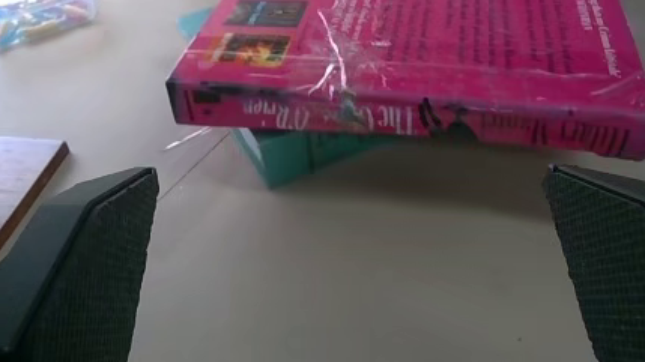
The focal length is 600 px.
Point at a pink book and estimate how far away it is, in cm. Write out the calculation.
Pixel: (511, 51)
Opposite edges: (203, 27), (639, 62)
Size in pixels = √((639 - 203)² + (62 - 27)²) = 437 px
True size ≈ 21.7 cm
Depth = focal length × true size / size in pixels = 600 × 21.7 / 437 = 29.8 cm
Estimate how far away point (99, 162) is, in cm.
33.7
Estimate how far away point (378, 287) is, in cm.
25.8
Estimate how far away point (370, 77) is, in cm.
27.7
